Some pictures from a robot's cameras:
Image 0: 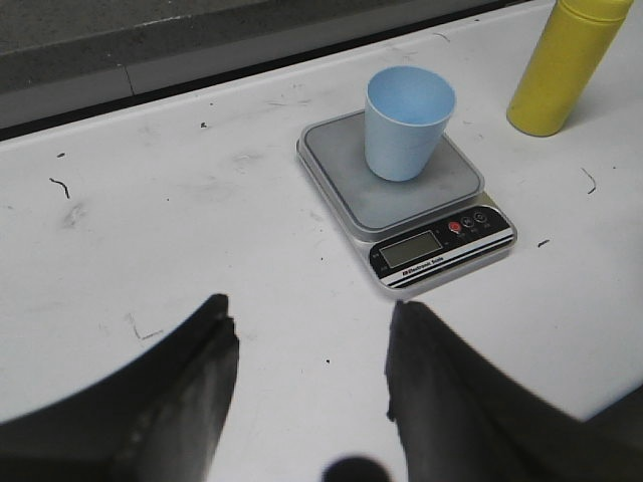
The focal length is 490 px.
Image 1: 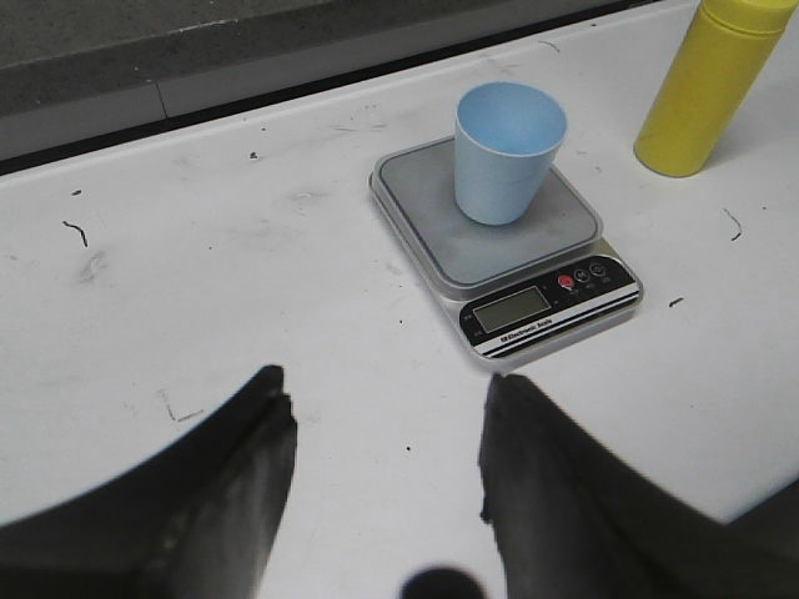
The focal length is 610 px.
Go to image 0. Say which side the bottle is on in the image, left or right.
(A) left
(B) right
B
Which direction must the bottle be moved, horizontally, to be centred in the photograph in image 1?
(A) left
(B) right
A
